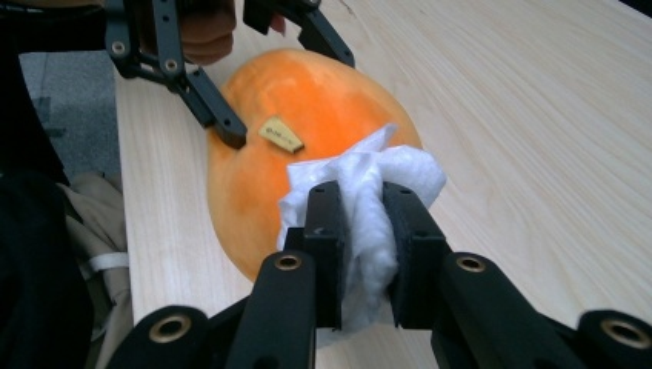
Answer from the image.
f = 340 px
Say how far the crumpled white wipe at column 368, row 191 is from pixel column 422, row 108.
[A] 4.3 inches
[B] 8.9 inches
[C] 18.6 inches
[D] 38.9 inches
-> B
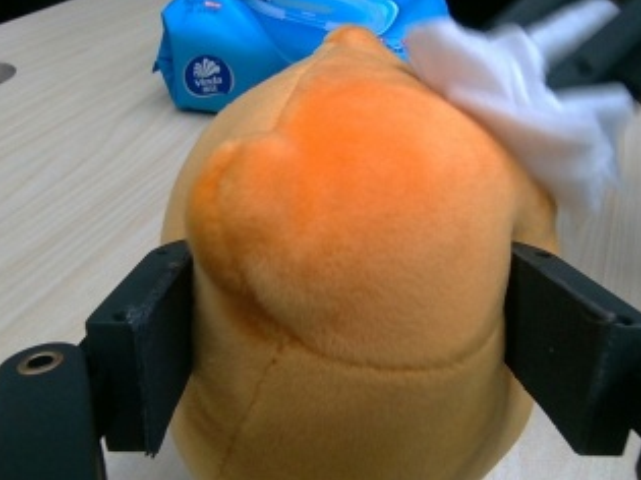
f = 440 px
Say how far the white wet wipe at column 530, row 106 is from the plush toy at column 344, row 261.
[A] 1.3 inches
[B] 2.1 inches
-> B
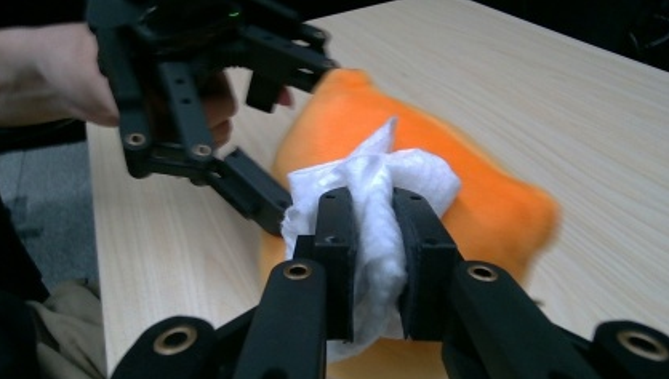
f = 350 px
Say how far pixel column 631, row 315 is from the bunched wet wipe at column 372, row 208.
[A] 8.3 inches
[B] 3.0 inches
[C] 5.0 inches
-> A
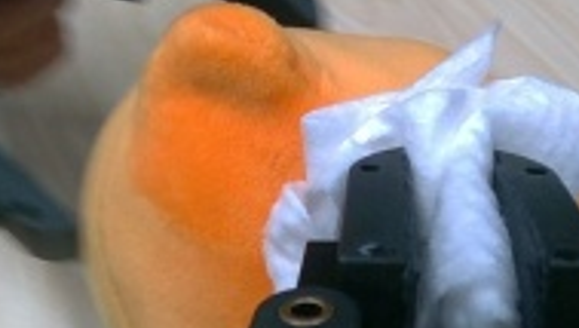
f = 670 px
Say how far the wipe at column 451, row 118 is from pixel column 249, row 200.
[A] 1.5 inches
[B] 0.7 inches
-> A
